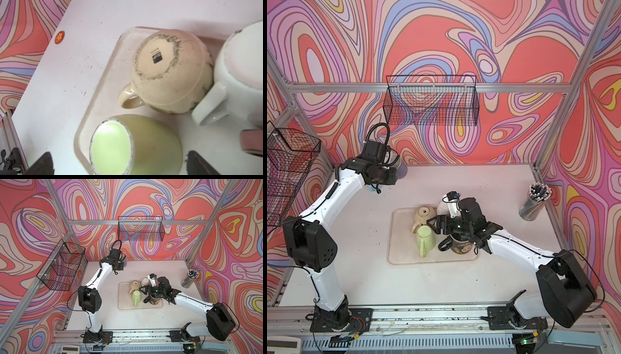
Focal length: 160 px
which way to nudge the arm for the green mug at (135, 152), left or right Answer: Should be right.
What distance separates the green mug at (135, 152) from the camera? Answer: Depth: 14.3 cm.
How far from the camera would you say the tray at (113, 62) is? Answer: Its depth is about 34.5 cm.
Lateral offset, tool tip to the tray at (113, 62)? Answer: From here, 0.6 cm to the left.
